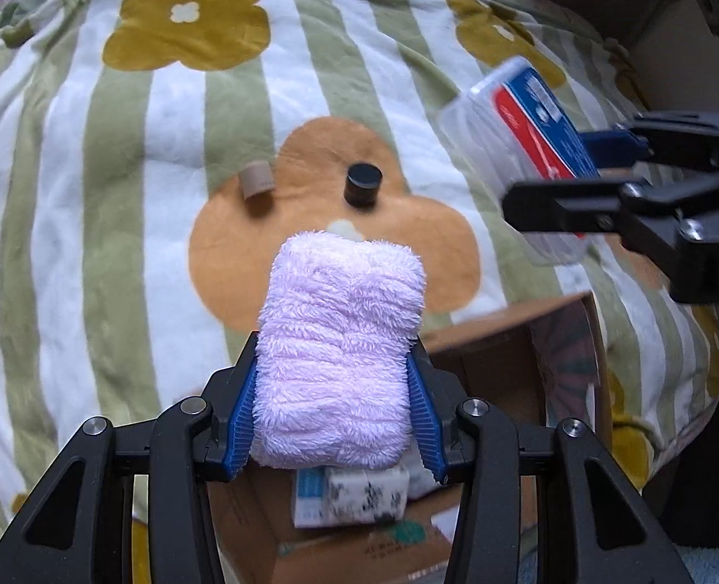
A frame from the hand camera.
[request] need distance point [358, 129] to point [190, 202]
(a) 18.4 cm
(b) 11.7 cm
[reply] a
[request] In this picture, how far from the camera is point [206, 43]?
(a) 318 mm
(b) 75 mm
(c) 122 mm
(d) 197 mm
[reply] a
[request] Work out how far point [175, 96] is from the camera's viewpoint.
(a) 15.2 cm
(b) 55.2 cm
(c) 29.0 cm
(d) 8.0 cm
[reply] c
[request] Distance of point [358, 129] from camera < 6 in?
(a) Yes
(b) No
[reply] b
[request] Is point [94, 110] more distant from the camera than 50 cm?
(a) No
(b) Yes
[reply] a
